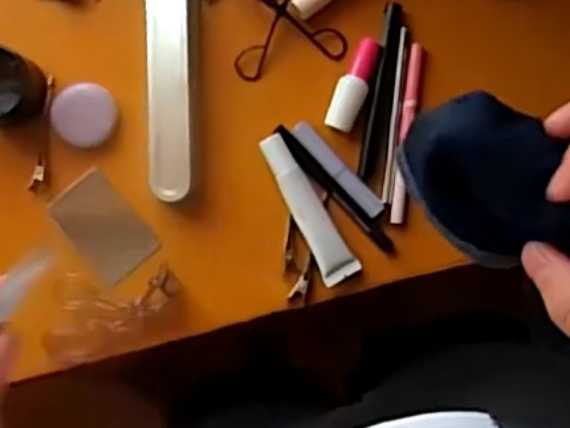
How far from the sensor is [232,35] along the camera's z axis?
0.592 m

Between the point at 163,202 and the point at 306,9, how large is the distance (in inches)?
6.94

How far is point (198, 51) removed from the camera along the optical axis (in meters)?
0.595

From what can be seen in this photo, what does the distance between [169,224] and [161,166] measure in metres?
0.047

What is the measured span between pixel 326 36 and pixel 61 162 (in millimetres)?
216

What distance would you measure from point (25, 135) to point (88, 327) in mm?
146

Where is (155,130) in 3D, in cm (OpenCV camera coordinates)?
(-9.2, -6.0, 57.4)

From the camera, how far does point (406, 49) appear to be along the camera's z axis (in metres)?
0.588

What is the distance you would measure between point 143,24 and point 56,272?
0.190m

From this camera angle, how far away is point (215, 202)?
0.593m

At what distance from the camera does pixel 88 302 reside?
22.93 inches

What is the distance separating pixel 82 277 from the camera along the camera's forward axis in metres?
0.591

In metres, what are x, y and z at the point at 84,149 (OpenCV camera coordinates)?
(-0.145, -0.048, 0.588)

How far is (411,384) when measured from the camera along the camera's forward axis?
52.4 centimetres

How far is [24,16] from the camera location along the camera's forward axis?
600 millimetres

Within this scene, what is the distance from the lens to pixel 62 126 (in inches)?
23.05

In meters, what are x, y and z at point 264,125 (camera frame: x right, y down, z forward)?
(-0.015, -0.066, 0.593)

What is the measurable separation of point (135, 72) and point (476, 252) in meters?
0.367
